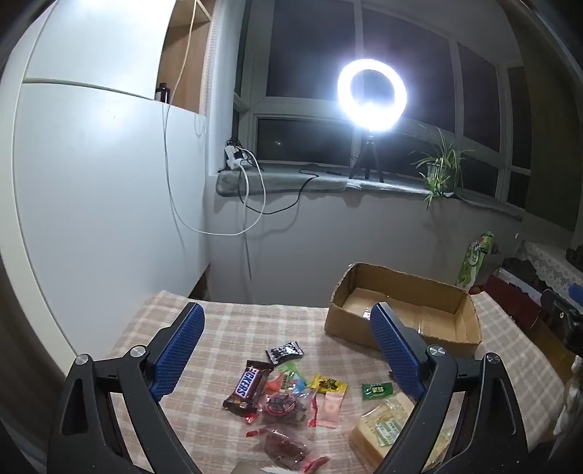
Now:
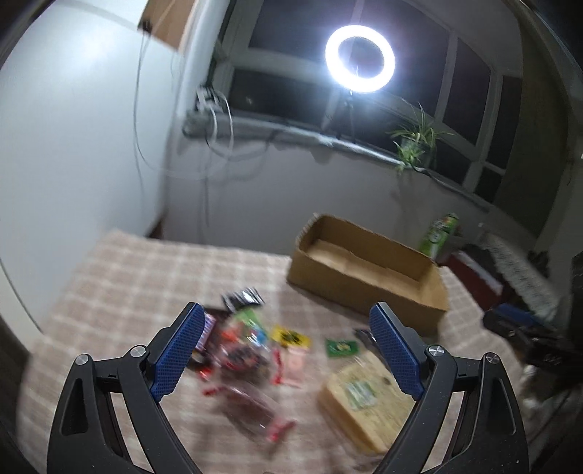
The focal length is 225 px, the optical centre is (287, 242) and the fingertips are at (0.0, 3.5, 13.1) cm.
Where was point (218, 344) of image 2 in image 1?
[262, 393]
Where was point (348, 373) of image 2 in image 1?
[377, 413]
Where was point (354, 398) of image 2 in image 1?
[382, 436]
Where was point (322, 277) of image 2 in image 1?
[358, 326]
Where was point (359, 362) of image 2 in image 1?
[388, 404]
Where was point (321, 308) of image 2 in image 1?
[359, 355]
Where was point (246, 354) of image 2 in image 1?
[284, 401]
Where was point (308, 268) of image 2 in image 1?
[345, 319]
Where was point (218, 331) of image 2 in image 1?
[263, 383]
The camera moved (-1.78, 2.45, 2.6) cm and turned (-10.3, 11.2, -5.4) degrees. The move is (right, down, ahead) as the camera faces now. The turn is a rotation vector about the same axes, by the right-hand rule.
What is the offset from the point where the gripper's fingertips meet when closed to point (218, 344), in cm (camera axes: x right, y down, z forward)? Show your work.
Match in image 1: (262, 393)
Lens distortion: too large to triangulate
Estimated depth ≈ 20.5 cm
Right of the camera ≈ -7.0 cm
Down from the camera ≈ 10.4 cm
From the fingertips = (right, down, depth) - fingertips = (-7.0, 10.4, 20.5) - (0.0, 3.5, 13.1) = (-7.0, 6.9, 7.4) cm
Between the fingers? no
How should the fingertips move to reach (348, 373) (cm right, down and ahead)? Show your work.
Match in image 1: (377, 413)
Lens distortion: too large to triangulate
Estimated depth ≈ 19.0 cm
Right of the camera ≈ 6.1 cm
Down from the camera ≈ 13.0 cm
From the fingertips = (right, down, depth) - fingertips = (6.1, 13.0, 19.0) - (0.0, 3.5, 13.1) = (6.1, 9.5, 5.9) cm
Between the fingers? no
